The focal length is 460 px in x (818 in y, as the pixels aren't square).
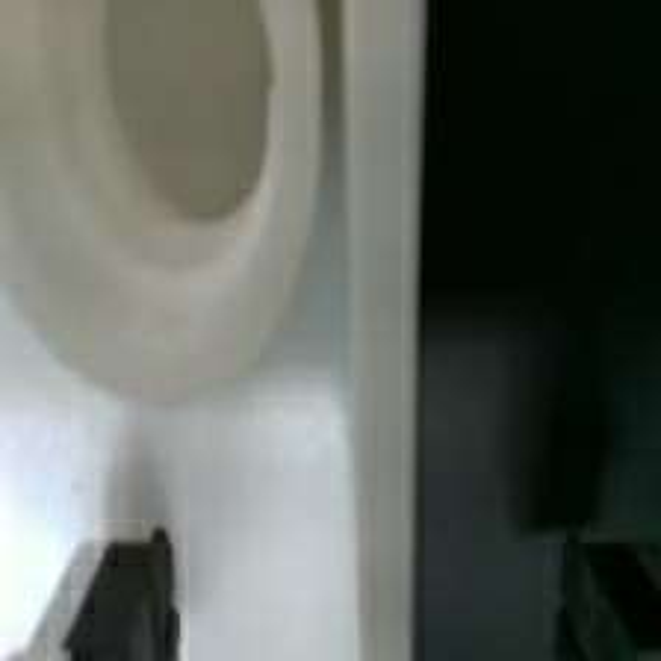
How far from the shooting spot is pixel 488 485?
0.10 m
